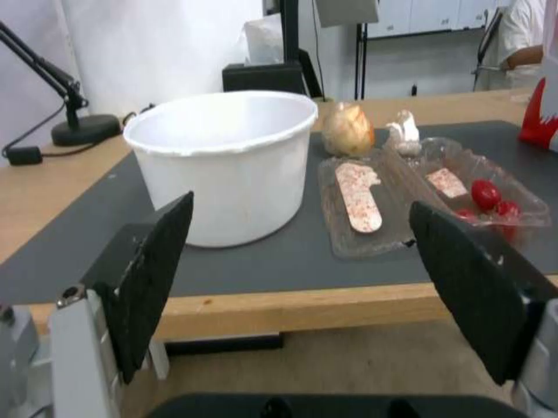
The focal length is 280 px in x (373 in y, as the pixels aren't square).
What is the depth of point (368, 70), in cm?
293.0
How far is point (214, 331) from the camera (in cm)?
25.2
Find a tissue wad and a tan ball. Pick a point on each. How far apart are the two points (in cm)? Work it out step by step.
Tissue wad: pixel (404, 130), depth ~ 46.5 cm
Tan ball: pixel (347, 129), depth ~ 44.7 cm
Difference across the image ~ 10.0 cm
Depth difference = 46.5 - 44.7 = 1.8 cm
Straight-line distance = sqrt(difference across the image**2 + depth difference**2) = sqrt(10.0**2 + 1.8**2) = 10.2 cm
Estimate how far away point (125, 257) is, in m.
0.09
